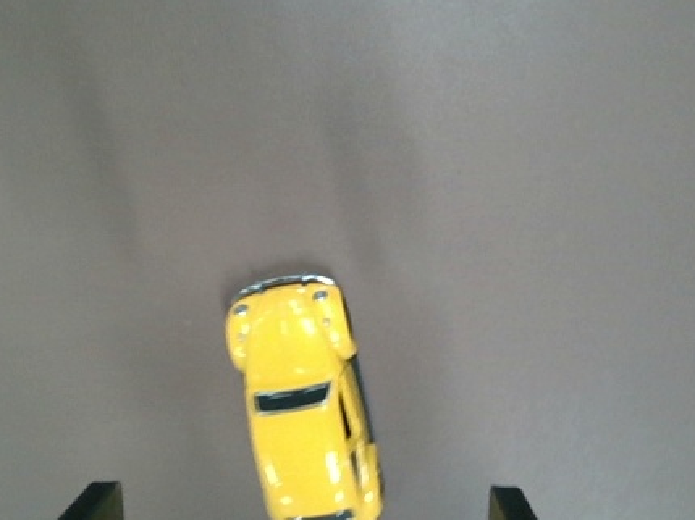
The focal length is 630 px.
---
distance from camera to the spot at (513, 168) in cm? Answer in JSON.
{"estimate_cm": 23.8}
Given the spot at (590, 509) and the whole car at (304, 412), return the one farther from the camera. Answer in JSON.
{"estimate": "spot at (590, 509)"}
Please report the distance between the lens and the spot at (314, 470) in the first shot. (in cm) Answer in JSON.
{"estimate_cm": 22.4}
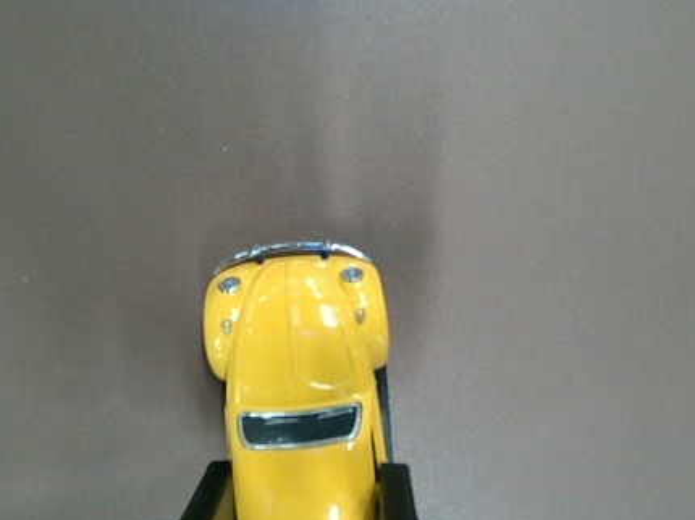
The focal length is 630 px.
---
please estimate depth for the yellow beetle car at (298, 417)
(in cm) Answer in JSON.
{"estimate_cm": 14.5}
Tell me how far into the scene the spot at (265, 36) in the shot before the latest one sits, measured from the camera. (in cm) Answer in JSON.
{"estimate_cm": 23.6}
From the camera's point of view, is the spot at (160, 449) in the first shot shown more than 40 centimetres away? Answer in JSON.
{"estimate": false}
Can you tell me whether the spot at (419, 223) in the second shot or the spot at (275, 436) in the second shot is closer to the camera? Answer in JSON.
{"estimate": "spot at (275, 436) in the second shot"}
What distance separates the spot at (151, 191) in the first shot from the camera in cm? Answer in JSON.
{"estimate_cm": 24.6}
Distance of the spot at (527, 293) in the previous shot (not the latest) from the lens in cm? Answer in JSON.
{"estimate_cm": 24.4}
